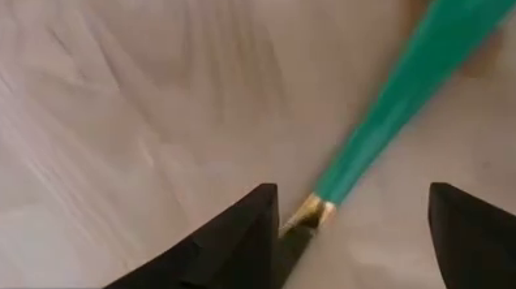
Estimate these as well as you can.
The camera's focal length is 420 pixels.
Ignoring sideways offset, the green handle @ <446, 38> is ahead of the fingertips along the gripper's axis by 17 millimeters.
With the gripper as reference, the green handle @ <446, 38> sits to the right.
